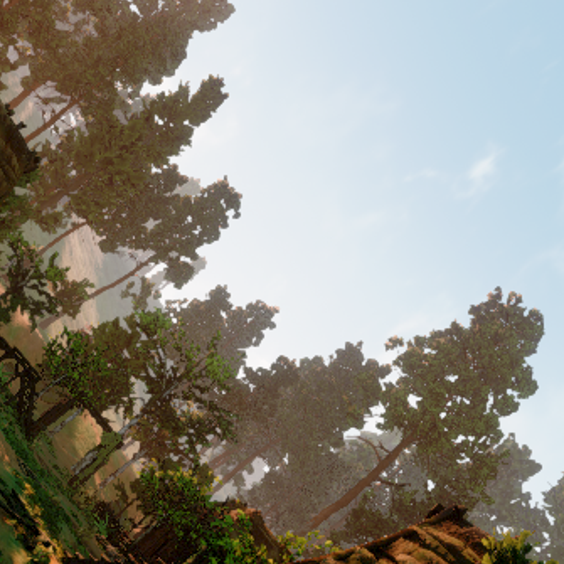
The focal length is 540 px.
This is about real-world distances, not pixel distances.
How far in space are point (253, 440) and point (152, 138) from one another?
141ft

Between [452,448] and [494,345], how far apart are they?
16.5 metres

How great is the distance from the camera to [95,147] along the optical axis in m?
54.8

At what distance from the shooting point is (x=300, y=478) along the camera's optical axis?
236ft

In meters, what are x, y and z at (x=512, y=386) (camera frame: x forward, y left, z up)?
(68.53, -26.89, -12.96)

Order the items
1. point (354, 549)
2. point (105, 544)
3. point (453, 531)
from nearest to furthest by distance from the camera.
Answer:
point (354, 549), point (453, 531), point (105, 544)

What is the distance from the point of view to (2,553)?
9.01 meters

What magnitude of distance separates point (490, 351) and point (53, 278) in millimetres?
53078

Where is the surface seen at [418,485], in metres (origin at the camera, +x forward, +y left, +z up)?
(80.34, -19.52, -30.27)

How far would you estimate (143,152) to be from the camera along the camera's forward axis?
2377 inches

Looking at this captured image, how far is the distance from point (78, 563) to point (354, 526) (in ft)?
175

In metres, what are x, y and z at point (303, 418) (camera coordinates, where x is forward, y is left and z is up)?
(72.00, -2.62, -18.57)

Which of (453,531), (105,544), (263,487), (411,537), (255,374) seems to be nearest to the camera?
(411,537)

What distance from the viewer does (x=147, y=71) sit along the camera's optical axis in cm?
6028

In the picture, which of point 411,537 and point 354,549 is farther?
point 411,537

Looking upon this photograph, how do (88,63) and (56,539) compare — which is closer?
(56,539)

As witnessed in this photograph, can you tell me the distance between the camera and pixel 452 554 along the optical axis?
11.6 m

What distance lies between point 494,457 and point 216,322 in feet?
127

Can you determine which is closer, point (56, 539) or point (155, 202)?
point (56, 539)

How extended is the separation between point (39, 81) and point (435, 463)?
6560cm

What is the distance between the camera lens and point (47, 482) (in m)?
19.2

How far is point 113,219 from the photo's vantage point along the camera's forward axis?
202 ft

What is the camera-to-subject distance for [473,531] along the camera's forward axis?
12.7 metres
